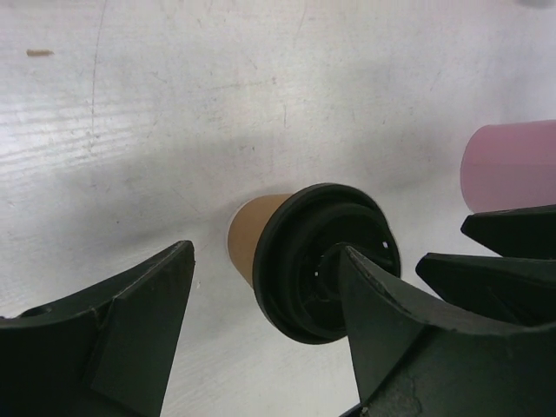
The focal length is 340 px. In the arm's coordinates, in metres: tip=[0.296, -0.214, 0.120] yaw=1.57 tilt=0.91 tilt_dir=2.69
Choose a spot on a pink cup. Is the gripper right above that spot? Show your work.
Pink cup: pixel (508, 164)
Going straight down, the gripper lands at: (198, 223)
Gap right in the image ≈ 0.291 m
Gap up in the image ≈ 0.047 m
Image right, in the arm's axes = (cos(yaw), sin(yaw)) = (cos(1.57), sin(1.57)) = (0.001, 1.000)
Image up, in the arm's axes = (-sin(yaw), cos(yaw)) = (-1.000, 0.001)
Move = gap right · image right + gap up · image up = 0.291 · (0.001, 1.000) + 0.047 · (-1.000, 0.001) = (-0.047, 0.291) m
Target = tip + move = (0.296, -0.214) + (-0.047, 0.291) = (0.249, 0.077) m
Distance to move = √((-0.047)² + 0.291²) = 0.295 m
Lined up (within 0.02 m)? 0.295 ≥ 0.02, so no
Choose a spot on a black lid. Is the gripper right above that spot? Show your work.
Black lid: pixel (327, 217)
Going straight down, the gripper lands at: (198, 223)
Gap right in the image ≈ 0.036 m
Gap up in the image ≈ 0.013 m
Image right, in the arm's axes = (cos(yaw), sin(yaw)) = (cos(1.57), sin(1.57)) = (0.001, 1.000)
Image up, in the arm's axes = (-sin(yaw), cos(yaw)) = (-1.000, 0.001)
Move = gap right · image right + gap up · image up = 0.036 · (0.001, 1.000) + 0.013 · (-1.000, 0.001) = (-0.013, 0.036) m
Target = tip + move = (0.296, -0.214) + (-0.013, 0.036) = (0.283, -0.178) m
Distance to move = √((-0.013)² + 0.036²) = 0.038 m
Lined up (within 0.02 m)? 0.038 ≥ 0.02, so no
